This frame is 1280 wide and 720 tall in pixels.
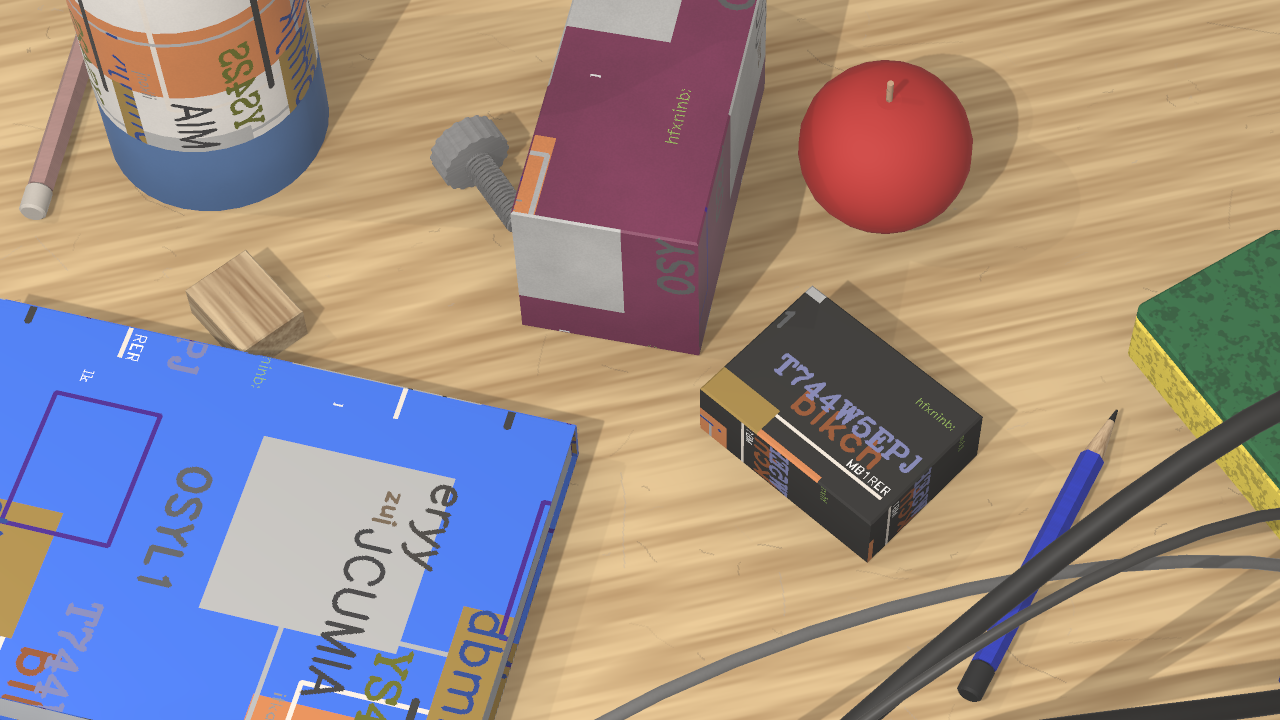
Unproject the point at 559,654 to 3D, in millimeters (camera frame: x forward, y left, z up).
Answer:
(1050, 29, -105)

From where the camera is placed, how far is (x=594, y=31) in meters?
1.098

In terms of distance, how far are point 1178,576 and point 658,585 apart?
0.187m

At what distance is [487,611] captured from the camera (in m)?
1.035

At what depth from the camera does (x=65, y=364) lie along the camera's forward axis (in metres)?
1.091

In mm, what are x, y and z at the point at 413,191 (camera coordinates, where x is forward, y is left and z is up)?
(1155, 89, 66)

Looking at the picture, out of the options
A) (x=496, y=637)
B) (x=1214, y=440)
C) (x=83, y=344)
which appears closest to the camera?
(x=1214, y=440)

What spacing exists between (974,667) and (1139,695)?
0.059 m

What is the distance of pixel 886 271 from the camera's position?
1.131 metres

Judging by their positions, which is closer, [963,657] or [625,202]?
[963,657]

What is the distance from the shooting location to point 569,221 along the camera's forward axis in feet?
3.458

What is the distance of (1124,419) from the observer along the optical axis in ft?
3.592

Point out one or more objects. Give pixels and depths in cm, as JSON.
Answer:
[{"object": "box", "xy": [840, 422], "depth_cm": 106.2}]

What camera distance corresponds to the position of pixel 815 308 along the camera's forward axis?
42.82 inches

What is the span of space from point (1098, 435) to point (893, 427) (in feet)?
0.264

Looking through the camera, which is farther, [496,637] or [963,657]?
[496,637]

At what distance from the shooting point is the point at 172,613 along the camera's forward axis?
1.037m

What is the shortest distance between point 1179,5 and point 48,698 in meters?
0.526
